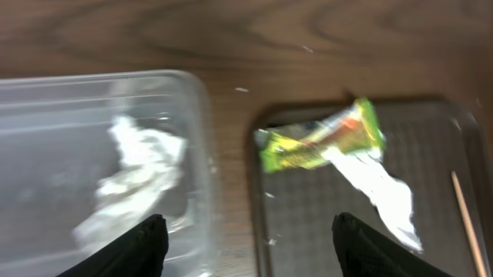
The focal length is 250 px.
Query: Should the hand be moved left or right to match up with the wooden stick?
Result: Right
Query: How far does the black tray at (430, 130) sit from the gripper fingertips?
Result: 32.0 centimetres
Query: Camera distance of the wooden stick?
Result: 30.5 centimetres
